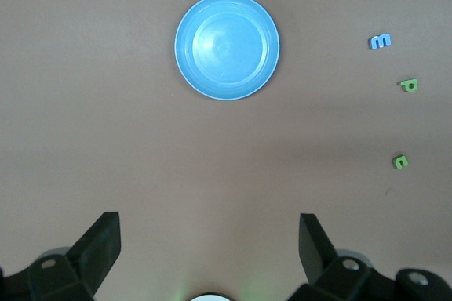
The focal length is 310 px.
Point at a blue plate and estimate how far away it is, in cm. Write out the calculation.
Position in the image: (227, 38)
Edge pixels: (175, 46), (278, 46)
Size in pixels = 278 − 175 = 103 px
Real size ≈ 19.9 cm
Depth = focal length × real size / size in pixels = 310 × 19.9 / 103 = 59.9 cm
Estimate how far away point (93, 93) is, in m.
0.62
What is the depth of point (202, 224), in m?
0.67
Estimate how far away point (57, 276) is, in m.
0.10
